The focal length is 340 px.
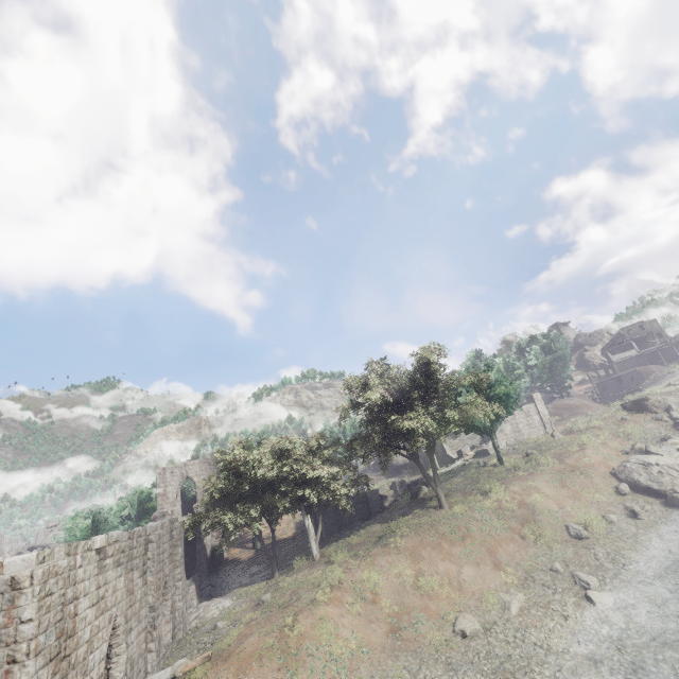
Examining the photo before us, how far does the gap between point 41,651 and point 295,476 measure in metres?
16.9

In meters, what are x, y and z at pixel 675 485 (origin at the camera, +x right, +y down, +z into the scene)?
(22.84, 9.92, 23.09)

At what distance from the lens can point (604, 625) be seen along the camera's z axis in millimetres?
14375

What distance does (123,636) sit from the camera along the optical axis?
41.9 ft

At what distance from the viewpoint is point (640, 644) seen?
13203mm

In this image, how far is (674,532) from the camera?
65.9ft

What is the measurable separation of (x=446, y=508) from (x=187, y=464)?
27.6m

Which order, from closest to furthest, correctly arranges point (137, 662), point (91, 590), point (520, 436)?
point (91, 590)
point (137, 662)
point (520, 436)

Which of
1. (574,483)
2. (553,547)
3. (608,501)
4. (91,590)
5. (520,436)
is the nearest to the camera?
(91,590)

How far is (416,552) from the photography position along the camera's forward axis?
19.6m

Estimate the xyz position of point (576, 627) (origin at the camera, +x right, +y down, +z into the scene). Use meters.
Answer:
(10.15, 12.34, 14.54)

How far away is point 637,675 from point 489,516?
33.4 feet

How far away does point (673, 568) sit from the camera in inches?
678

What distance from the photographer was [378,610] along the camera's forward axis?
651 inches

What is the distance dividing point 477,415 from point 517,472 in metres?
7.79

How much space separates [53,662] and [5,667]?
1.11 metres

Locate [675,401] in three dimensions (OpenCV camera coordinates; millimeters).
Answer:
(31403, 5804, 31750)

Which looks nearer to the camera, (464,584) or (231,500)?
(464,584)

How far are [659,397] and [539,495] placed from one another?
764 inches

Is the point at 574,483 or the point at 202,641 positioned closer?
the point at 202,641

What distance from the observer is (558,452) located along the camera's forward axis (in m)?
30.2

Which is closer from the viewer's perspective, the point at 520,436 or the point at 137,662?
the point at 137,662

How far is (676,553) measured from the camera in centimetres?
1831
